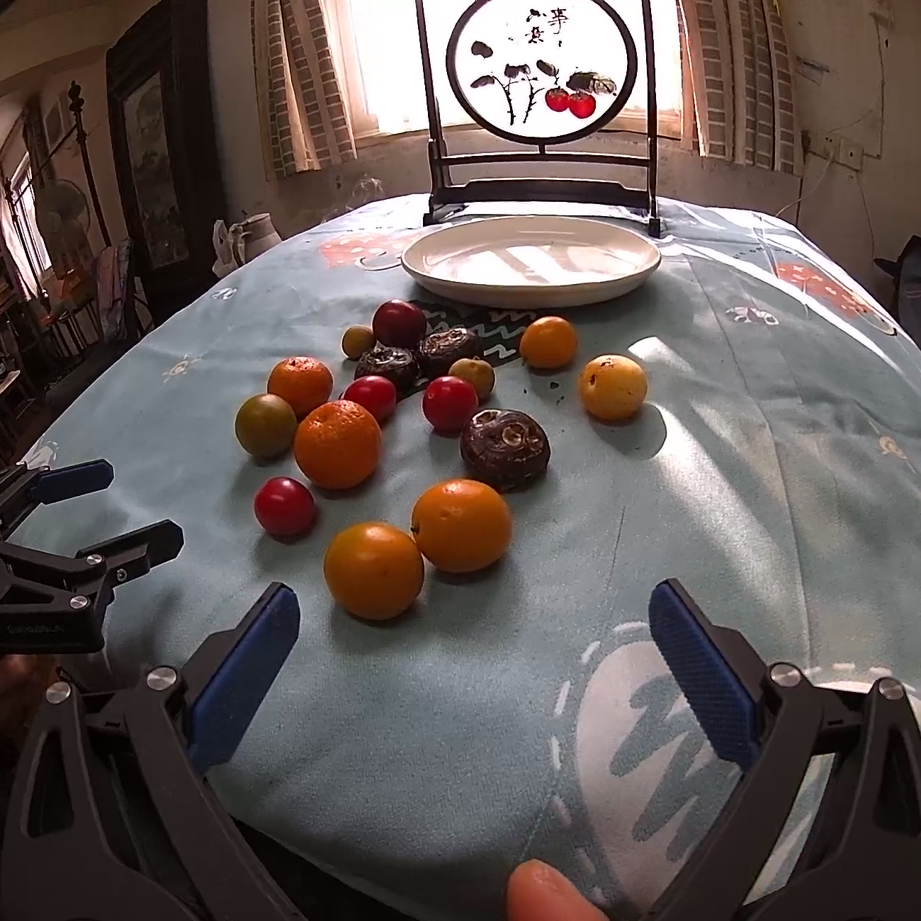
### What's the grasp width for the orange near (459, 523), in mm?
38 mm

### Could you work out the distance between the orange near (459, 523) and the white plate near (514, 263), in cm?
35.3 cm

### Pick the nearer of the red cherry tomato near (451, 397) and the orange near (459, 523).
the orange

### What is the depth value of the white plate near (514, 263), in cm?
42.3 cm

